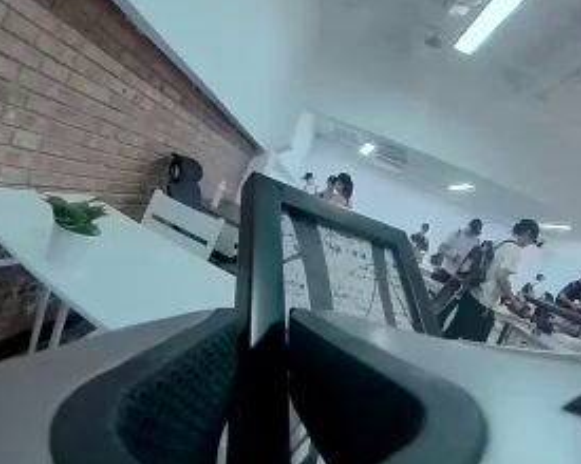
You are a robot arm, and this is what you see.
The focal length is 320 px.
**Question:** Looking at this photo, what's the depth of pixel column 463, row 152, in m? Leave out the unit.
**Answer:** 3.40

**Question:** Which is the closer of the two, pixel column 174, row 176 or pixel column 303, row 1?
**Answer:** pixel column 174, row 176

**Question:** Looking at this photo, what's the depth of pixel column 45, row 302, in m? Leave out the unit.
**Answer:** 1.10

**Question:** What's farther from the viewpoint: pixel column 451, row 201 or pixel column 140, row 127?
**Answer:** pixel column 451, row 201

